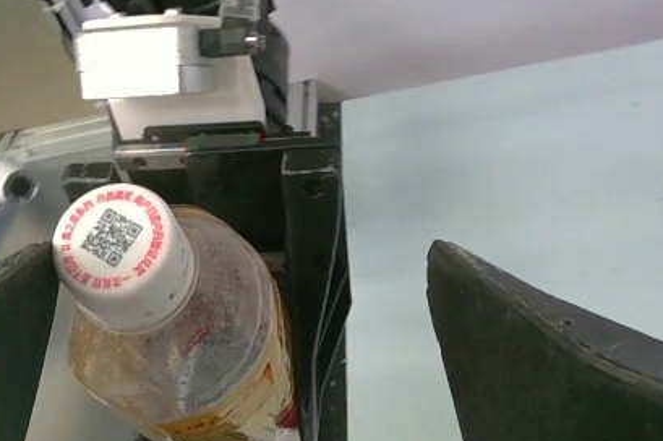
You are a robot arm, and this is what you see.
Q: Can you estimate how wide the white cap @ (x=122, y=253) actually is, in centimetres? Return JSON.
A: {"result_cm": 3}
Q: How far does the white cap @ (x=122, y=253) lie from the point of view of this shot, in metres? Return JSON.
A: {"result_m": 0.15}
